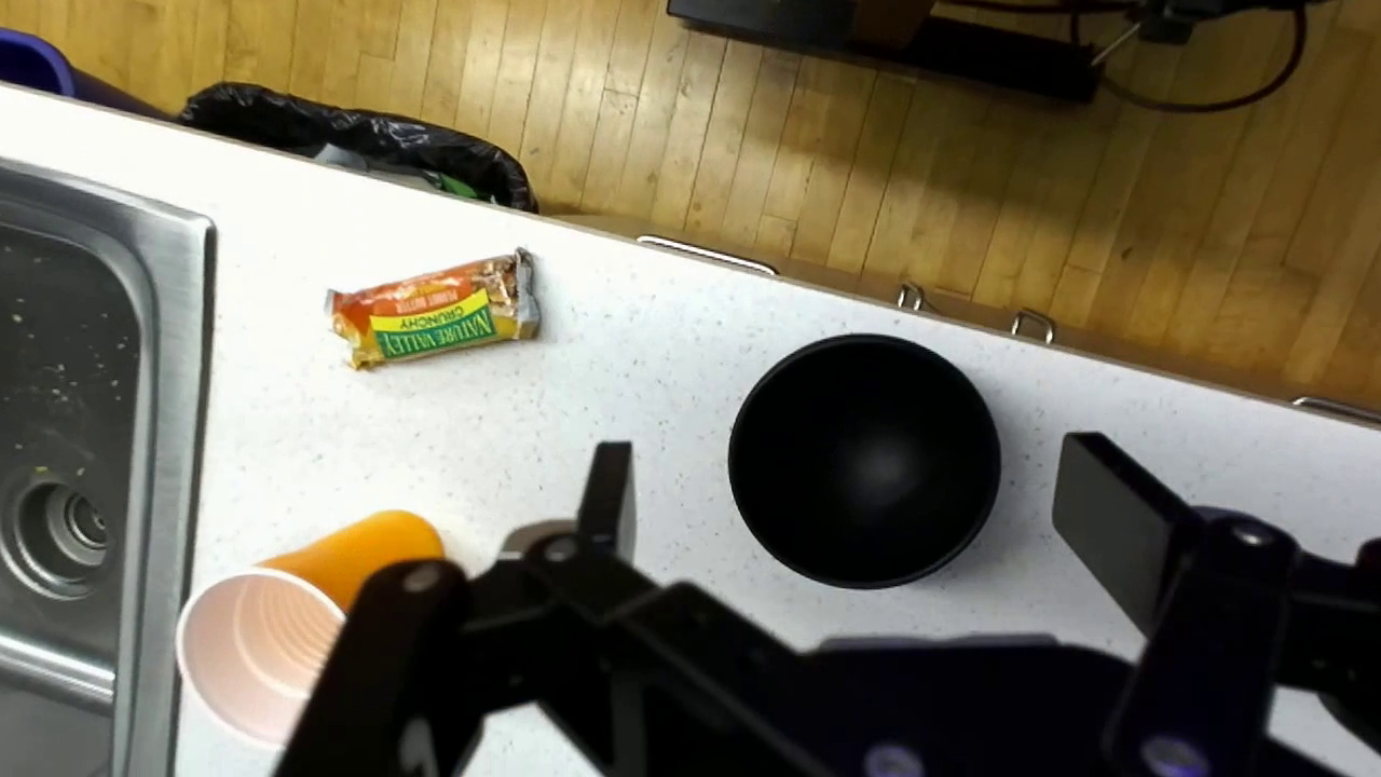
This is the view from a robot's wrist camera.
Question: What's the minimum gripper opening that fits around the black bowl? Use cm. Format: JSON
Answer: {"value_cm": 12.6}

